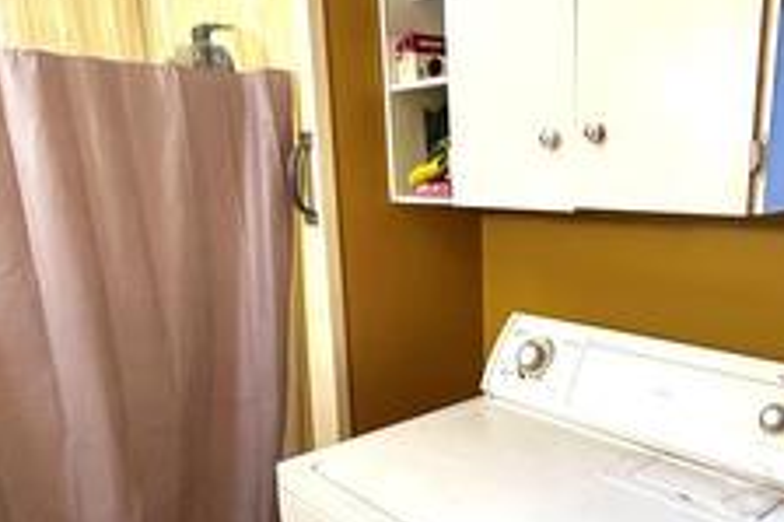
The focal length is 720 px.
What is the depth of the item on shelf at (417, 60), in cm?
172.8
